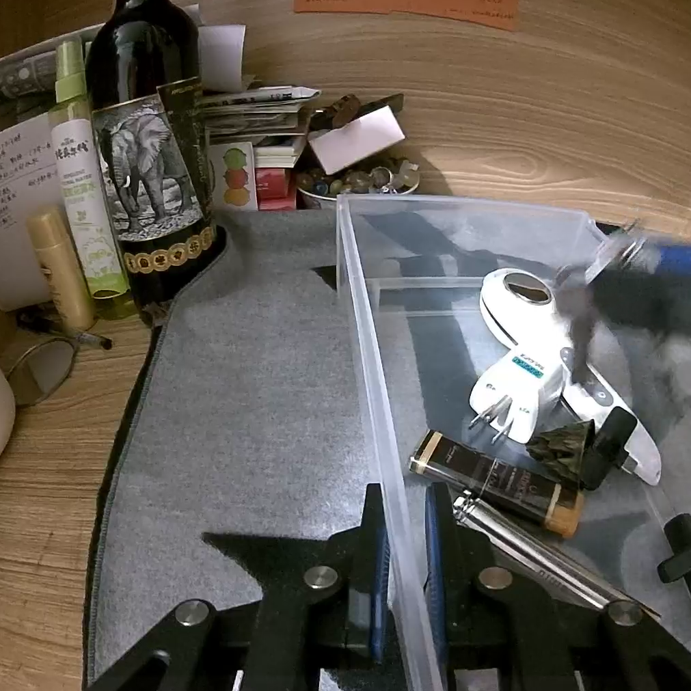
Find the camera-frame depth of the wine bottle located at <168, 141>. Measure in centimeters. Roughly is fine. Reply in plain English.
From where the picture was taken, the wine bottle located at <168, 141> is about 17 cm away.

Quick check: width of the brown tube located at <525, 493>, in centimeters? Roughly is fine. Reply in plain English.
In reality, the brown tube located at <525, 493> is 2 cm wide.

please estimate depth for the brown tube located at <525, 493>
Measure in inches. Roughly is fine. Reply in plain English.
In this image, the depth of the brown tube located at <525, 493> is roughly 7 in.

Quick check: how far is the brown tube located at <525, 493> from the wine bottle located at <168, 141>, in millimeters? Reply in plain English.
A string stretched from the brown tube located at <525, 493> to the wine bottle located at <168, 141> would measure 252 mm.

